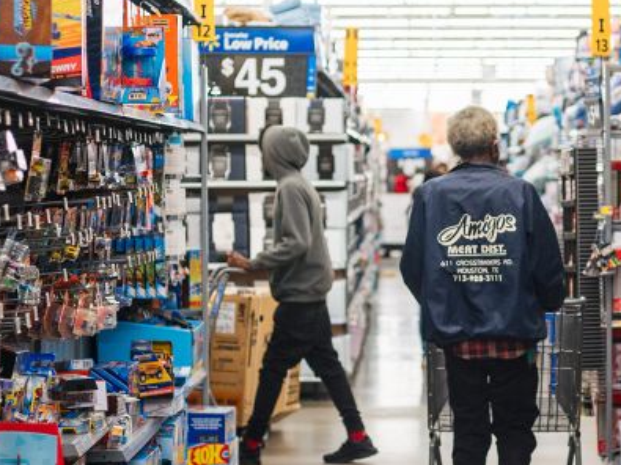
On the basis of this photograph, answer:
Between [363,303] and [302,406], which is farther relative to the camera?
[363,303]

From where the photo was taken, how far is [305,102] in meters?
10.5

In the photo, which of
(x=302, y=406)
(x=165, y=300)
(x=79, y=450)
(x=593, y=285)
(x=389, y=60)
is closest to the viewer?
(x=79, y=450)

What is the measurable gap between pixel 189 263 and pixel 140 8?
4.91 ft

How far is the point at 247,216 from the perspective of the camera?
1028cm

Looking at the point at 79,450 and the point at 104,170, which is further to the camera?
the point at 104,170

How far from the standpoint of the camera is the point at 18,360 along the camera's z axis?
4493mm

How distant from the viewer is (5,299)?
4.18 meters

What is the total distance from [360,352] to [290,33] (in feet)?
13.3

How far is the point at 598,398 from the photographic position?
317 inches

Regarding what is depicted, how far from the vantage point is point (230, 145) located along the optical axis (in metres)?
10.5

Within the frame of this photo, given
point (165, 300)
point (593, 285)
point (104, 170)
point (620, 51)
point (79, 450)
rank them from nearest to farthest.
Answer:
point (79, 450)
point (104, 170)
point (165, 300)
point (593, 285)
point (620, 51)

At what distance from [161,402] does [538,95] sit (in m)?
13.3

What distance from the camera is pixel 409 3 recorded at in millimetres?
27353

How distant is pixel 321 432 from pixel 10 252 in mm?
5498

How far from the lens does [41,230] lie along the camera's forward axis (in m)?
4.61

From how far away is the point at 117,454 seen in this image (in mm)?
4937

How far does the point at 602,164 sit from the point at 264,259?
1836 millimetres

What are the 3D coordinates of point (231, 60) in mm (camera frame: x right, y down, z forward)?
(-570, -1247, 10881)

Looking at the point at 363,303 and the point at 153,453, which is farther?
the point at 363,303

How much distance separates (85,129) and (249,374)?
13.2ft

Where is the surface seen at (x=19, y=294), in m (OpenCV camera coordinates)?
(-0.82, 0.17, 4.20)

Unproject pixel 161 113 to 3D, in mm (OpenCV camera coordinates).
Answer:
(-582, -462, 5831)
